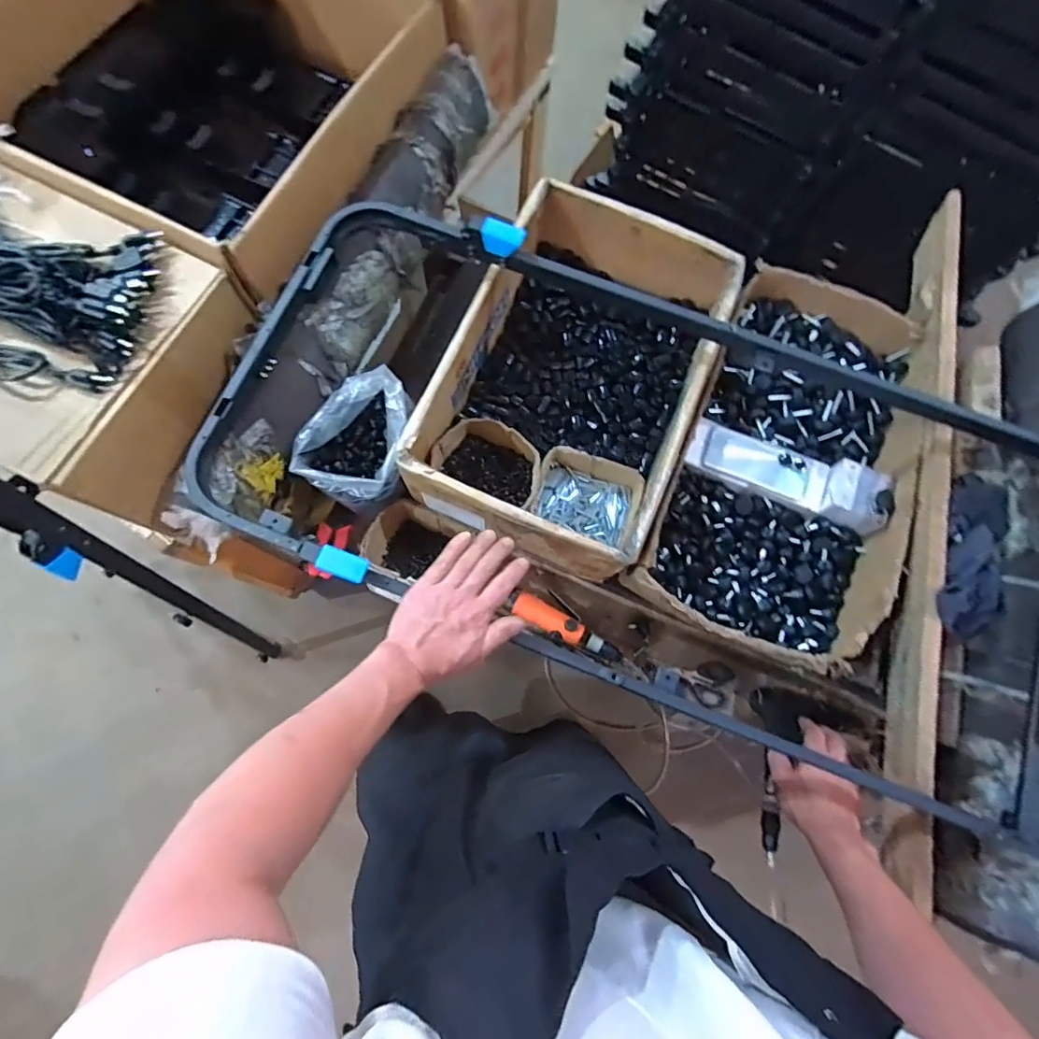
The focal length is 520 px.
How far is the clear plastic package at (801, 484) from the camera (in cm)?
80.2
